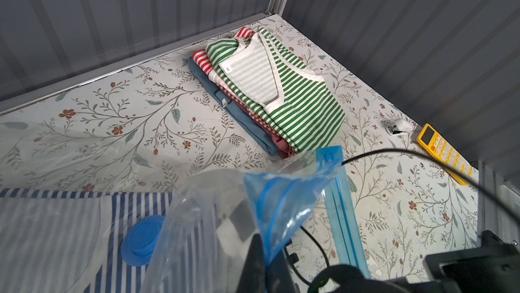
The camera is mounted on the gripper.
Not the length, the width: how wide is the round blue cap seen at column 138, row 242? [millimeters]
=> About 37 millimeters
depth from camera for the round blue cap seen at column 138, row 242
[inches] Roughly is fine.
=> About 10 inches
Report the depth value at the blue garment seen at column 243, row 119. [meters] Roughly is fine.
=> About 0.41 meters
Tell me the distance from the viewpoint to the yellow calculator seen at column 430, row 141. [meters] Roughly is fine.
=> About 0.54 meters
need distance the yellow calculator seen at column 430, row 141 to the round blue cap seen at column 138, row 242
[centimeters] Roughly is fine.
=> About 64 centimeters
